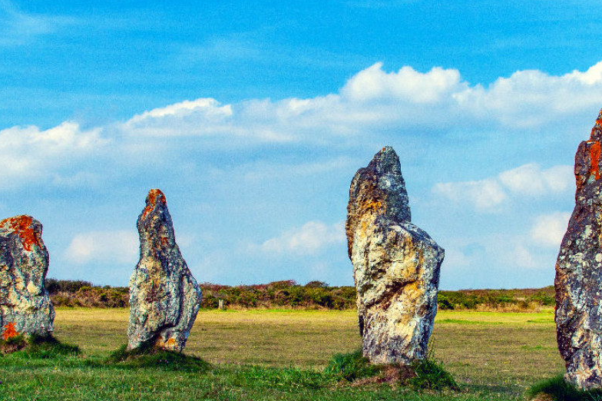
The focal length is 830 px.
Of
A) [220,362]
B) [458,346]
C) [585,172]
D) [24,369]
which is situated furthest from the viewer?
[458,346]

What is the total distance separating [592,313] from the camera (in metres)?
12.6

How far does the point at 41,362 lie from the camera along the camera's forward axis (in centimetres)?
2087

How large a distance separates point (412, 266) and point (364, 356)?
225 centimetres

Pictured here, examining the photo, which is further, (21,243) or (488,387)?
(21,243)

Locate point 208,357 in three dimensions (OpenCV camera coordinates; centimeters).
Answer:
(-277, 470, 2499)

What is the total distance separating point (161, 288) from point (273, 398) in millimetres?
7231

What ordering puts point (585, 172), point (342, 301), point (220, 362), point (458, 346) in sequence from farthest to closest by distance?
point (342, 301) > point (458, 346) > point (220, 362) > point (585, 172)

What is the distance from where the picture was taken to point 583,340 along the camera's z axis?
12714mm

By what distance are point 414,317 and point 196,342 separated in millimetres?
14623

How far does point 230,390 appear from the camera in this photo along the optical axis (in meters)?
15.8

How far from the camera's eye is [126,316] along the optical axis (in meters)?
47.3

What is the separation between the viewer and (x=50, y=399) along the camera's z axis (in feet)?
42.9

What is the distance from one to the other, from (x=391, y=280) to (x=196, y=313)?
582 cm

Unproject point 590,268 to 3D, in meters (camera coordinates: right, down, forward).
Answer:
(4.40, 1.03, 12.75)

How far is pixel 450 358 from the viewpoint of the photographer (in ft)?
86.0

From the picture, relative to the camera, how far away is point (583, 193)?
13275 mm

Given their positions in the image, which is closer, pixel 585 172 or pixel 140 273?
pixel 585 172

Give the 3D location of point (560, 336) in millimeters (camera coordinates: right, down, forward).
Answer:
(4032, 2114, 13061)

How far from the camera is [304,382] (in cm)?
1762

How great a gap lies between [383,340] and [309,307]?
43713 millimetres

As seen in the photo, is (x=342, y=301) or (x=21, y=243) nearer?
(x=21, y=243)

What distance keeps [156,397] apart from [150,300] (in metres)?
7.16
